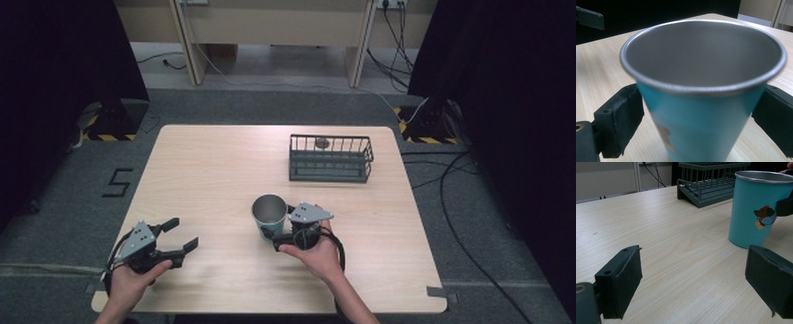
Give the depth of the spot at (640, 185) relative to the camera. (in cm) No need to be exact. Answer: 165 centimetres
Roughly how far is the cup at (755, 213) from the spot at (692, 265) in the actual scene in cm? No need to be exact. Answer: 12 centimetres
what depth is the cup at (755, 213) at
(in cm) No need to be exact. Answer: 22 centimetres
